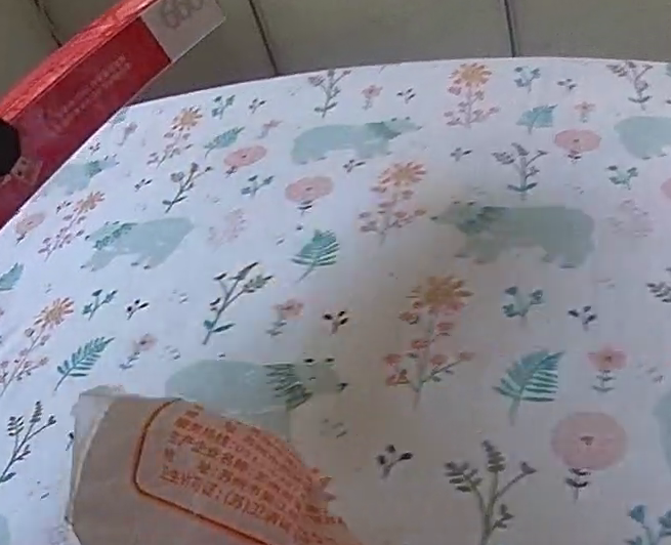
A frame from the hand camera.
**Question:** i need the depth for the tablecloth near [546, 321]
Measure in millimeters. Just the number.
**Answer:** 210

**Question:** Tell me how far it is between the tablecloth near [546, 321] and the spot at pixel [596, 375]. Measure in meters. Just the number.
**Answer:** 0.028

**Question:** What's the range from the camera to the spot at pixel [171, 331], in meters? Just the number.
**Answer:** 0.246

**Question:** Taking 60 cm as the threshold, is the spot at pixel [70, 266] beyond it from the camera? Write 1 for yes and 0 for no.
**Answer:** 0

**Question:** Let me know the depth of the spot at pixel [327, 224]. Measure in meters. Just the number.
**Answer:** 0.277

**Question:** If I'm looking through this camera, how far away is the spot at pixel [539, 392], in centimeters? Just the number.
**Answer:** 18.8

